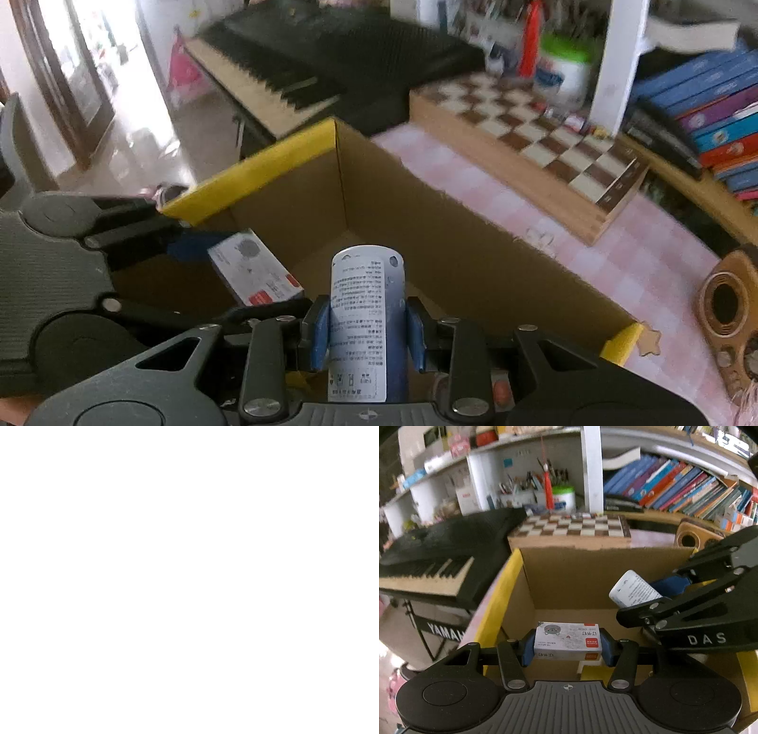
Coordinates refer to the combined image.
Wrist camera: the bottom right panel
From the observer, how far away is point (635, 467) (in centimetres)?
41.5

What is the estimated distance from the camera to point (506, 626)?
0.167 m

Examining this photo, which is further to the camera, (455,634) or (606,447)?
(455,634)

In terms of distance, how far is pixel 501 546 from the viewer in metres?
0.400

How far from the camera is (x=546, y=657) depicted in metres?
0.121

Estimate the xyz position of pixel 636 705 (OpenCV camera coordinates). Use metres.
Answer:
(0.023, 0.039, 0.047)

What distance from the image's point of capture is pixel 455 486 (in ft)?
2.237

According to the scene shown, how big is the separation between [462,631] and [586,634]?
0.797 metres

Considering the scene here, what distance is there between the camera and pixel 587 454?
34.6cm

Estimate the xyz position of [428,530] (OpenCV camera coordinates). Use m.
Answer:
(-0.594, -0.248, 0.538)

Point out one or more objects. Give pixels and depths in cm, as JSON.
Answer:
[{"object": "chessboard", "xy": [572, 530], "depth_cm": 38.8}, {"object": "pen holder", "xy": [564, 497], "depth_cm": 50.4}, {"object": "black keyboard", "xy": [438, 553], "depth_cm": 42.1}, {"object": "open cardboard box", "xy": [569, 580], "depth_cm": 23.6}, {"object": "small staple box", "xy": [567, 640], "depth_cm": 12.7}]

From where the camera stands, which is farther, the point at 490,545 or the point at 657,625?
the point at 490,545

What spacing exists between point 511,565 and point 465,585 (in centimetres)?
21.3

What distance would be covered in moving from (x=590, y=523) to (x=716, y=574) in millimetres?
341

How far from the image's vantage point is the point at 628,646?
0.093 m

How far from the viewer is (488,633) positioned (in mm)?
132

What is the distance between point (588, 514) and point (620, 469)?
0.628 feet

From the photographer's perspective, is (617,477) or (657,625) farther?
(617,477)
